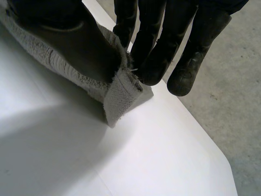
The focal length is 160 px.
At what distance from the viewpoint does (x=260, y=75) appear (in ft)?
1.725
